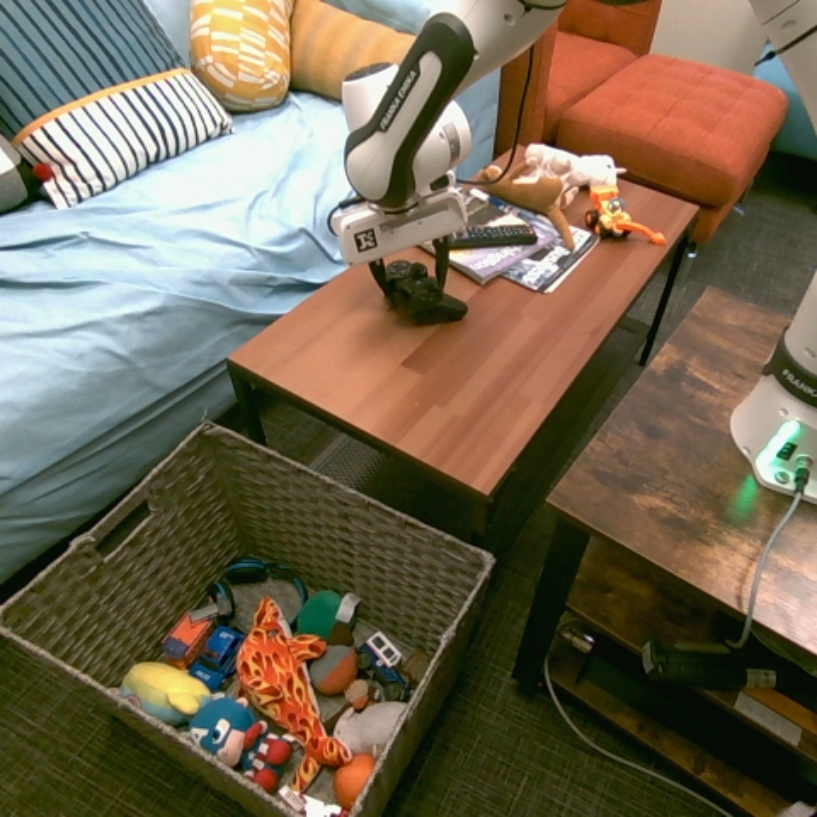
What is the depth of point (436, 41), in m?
0.66
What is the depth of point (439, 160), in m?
0.83
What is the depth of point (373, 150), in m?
0.77
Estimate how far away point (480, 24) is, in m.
0.65
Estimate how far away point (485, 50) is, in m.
0.67
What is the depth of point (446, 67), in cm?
67.3
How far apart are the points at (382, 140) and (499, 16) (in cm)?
18.8
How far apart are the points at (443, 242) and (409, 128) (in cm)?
31.3
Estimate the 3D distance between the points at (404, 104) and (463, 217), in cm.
30.8
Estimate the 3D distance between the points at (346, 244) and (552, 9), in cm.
44.1
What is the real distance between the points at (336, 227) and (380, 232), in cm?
6.4
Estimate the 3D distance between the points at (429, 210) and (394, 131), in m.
0.25
